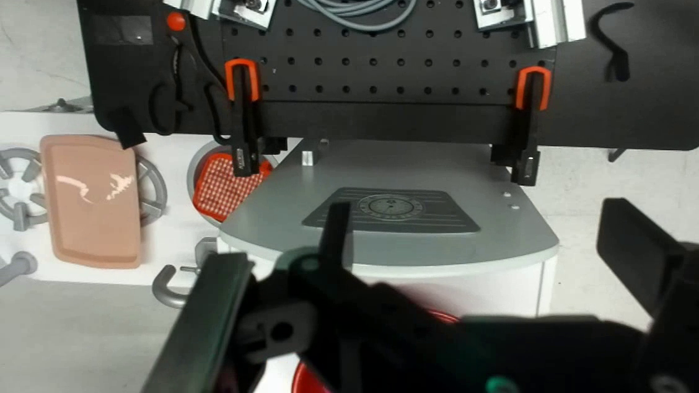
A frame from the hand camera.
Report the depth value at the black perforated table at (383,117). I need it in centimeters. Just the number.
43.7
Edge to edge, how wide is the pink tray at (96,207)? I need it in centimeters. Just the number.
14.9
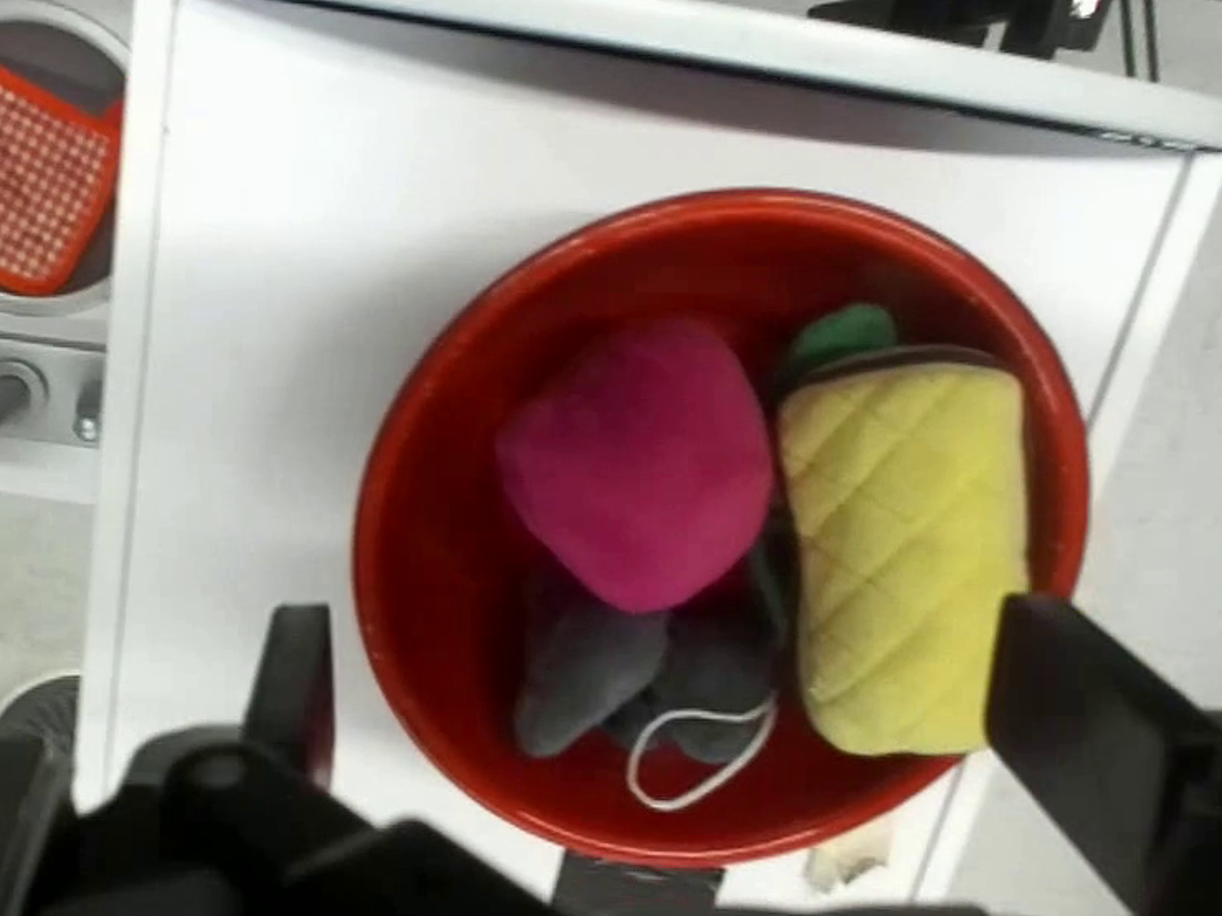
Report the depth value at the yellow soft toy at (905,559). I need it in centimeters. Just the number.
23.9
Edge to edge, how wide is the yellow soft toy at (905,559)? I need it in centimeters. Just the number.
4.5
